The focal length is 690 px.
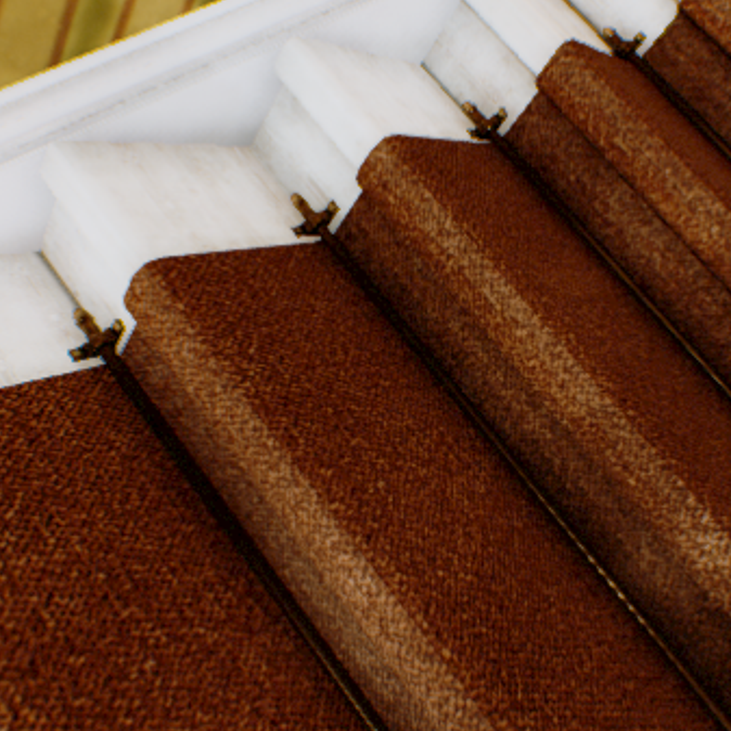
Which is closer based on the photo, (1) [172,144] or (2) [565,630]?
(2) [565,630]

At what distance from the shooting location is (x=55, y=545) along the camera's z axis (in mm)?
935

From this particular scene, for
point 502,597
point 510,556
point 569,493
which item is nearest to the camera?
point 502,597

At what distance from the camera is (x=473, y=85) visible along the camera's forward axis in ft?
4.62

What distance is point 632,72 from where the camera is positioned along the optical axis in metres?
1.42

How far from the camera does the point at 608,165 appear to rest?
1.26 metres

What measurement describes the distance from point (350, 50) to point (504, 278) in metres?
0.57

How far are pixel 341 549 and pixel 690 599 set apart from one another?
0.54 metres

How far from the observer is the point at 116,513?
1004 mm

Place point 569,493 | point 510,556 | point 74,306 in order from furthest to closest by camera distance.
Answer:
1. point 74,306
2. point 569,493
3. point 510,556

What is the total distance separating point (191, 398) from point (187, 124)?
1.56 feet

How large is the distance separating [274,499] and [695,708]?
2.31 ft

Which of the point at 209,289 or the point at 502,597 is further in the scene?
the point at 209,289

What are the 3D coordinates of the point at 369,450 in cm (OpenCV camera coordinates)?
(1, 12, 98)

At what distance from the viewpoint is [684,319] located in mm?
1224

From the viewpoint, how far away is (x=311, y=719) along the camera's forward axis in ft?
3.09

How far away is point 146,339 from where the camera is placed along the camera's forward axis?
111 centimetres

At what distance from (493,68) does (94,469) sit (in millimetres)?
1028

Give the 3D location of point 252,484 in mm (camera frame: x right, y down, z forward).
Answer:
(-157, 175, 1035)

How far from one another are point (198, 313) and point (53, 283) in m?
0.38

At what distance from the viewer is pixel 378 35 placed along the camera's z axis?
1.33 m

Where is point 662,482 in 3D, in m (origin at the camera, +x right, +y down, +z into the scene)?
(0.42, 0.17, 0.93)

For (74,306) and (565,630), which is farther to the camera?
(74,306)
